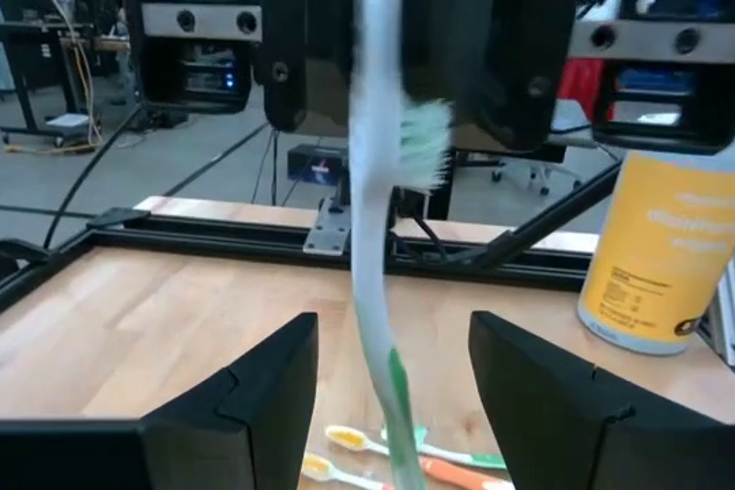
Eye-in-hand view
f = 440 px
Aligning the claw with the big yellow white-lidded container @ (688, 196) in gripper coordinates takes 0.27 m right and 0.03 m down.
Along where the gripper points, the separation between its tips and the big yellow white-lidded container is 0.26 m.
